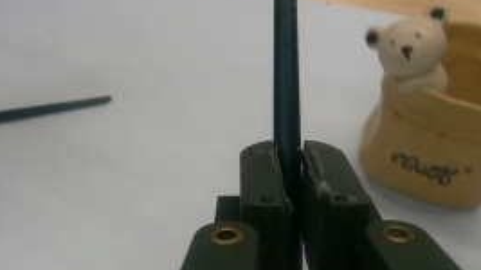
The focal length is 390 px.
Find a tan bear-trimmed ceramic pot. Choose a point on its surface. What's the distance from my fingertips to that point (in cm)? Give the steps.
Where the fingertips would meet: pixel (291, 210), depth ≈ 11.2 cm
Tan bear-trimmed ceramic pot: pixel (463, 125), depth ≈ 17.5 cm
Ahead = object depth - fingertip depth = 17.5 - 11.2 = 6.3 cm
Right of the fingertips ≈ 8.2 cm
Down from the fingertips ≈ -3.4 cm
Distance = sqrt(ahead^2 + right^2 + down^2) = sqrt(6.3^2 + 8.2^2 + (-3.4)^2) = 10.9 cm
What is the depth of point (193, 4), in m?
0.398
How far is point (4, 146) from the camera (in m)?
0.299
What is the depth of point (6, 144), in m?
0.300
